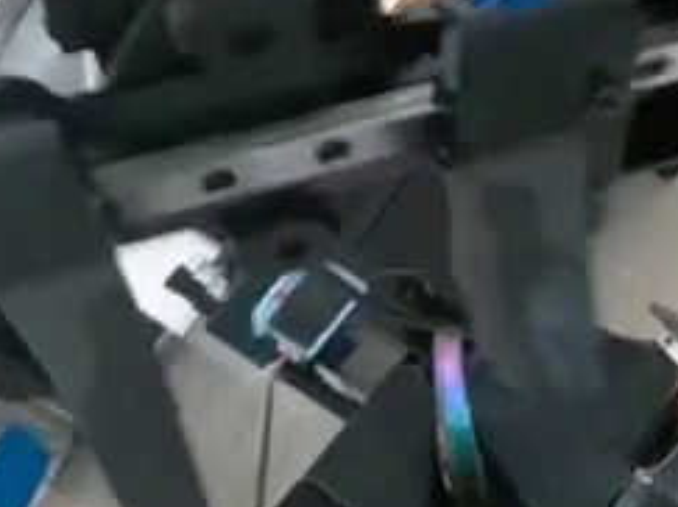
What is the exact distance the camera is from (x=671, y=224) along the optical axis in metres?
2.58

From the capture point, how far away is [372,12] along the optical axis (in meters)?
0.15

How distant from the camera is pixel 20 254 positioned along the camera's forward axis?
0.412 ft

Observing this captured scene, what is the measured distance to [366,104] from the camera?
0.15 metres

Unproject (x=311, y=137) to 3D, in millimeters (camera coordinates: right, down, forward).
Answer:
(-5, -19, 150)

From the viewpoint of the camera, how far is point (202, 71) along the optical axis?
0.484 feet

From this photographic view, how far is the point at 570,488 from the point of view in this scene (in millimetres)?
73

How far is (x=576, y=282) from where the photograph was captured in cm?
13.5

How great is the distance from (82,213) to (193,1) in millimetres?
39

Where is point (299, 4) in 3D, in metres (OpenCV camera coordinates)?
(-0.006, -0.040, 0.145)

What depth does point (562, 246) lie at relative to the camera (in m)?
0.14

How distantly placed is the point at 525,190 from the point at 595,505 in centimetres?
7.5

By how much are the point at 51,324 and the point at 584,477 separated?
78mm

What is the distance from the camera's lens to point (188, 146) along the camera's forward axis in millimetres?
150

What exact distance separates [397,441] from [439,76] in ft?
0.27

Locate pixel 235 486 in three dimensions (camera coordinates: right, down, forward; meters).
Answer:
(-0.471, 1.063, 4.123)

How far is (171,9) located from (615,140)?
0.07m
